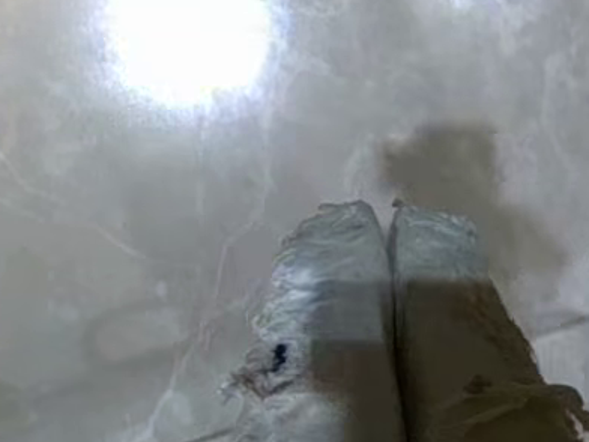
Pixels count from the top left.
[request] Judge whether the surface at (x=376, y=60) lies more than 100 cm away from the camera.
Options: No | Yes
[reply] No
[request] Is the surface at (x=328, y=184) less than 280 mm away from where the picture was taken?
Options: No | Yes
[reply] No
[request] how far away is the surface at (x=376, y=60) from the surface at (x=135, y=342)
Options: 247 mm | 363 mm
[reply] 247 mm
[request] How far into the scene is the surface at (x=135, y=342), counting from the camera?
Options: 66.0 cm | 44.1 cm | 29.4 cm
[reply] 66.0 cm
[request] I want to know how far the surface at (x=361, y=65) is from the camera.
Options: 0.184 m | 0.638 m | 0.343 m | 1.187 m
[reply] 0.638 m
